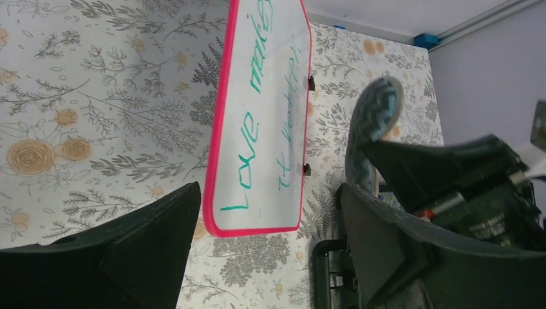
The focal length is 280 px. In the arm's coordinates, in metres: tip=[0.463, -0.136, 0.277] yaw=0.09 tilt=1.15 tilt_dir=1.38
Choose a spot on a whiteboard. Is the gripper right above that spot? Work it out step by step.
Whiteboard: at (255, 170)
Where the gripper would land: (224, 197)
Offset right in the picture ≈ 0.045 m
Offset up in the picture ≈ 0.029 m
Picture right, in the arm's axes = (cos(yaw), sin(yaw)) = (cos(0.09), sin(0.09)) = (0.996, 0.090)
Picture up, in the arm's axes = (-sin(yaw), cos(yaw)) = (-0.090, 0.996)
Move = offset right × picture right + offset up × picture up = 0.045 × (0.996, 0.090) + 0.029 × (-0.090, 0.996) = (0.042, 0.033) m
Target = tip + move = (0.463, -0.136) + (0.042, 0.033) = (0.505, -0.103) m
Distance to move = √(0.042² + 0.033²) = 0.053 m
Lined up (within 0.02 m)? 0.053 ≥ 0.02, so no
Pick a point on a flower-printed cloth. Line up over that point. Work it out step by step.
Flower-printed cloth: at (111, 61)
Where the gripper would land: (224, 197)
Offset right in the picture ≈ -0.086 m
Offset up in the picture ≈ 0.179 m
Picture right, in the arm's axes = (cos(yaw), sin(yaw)) = (cos(0.09), sin(0.09)) = (0.996, 0.090)
Picture up, in the arm's axes = (-sin(yaw), cos(yaw)) = (-0.090, 0.996)
Move = offset right × picture right + offset up × picture up = -0.086 × (0.996, 0.090) + 0.179 × (-0.090, 0.996) = (-0.102, 0.171) m
Target = tip + move = (0.463, -0.136) + (-0.102, 0.171) = (0.361, 0.035) m
Distance to move = √((-0.102)² + 0.171²) = 0.199 m
Lined up before moving (within 0.02 m)? 0.199 ≥ 0.02, so no
